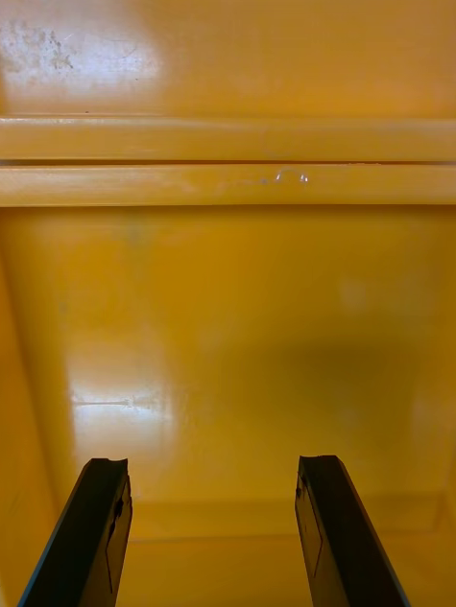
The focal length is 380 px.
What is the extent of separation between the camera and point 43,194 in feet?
0.46

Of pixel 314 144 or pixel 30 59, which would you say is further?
pixel 30 59

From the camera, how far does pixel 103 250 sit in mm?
213

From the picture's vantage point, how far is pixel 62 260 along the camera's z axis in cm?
21.4

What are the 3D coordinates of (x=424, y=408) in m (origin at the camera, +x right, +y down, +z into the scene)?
(0.137, 0.073, 0.267)

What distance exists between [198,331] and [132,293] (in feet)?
0.15

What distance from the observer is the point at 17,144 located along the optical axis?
5.14 inches

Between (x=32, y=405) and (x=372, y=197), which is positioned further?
(x=32, y=405)

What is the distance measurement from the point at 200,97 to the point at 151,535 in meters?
0.32

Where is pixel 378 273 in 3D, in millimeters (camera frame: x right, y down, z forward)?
(90, -18, 227)

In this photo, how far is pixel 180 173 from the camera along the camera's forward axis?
5.45 inches

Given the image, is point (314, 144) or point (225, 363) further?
point (225, 363)

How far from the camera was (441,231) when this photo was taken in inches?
8.64

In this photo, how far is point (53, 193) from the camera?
0.455ft

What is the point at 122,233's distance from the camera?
0.21 m

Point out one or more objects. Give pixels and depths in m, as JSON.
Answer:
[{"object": "yellow bin", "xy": [228, 311], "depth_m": 0.231}]

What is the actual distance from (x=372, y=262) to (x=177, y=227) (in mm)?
117

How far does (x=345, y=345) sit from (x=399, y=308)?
4.1 cm
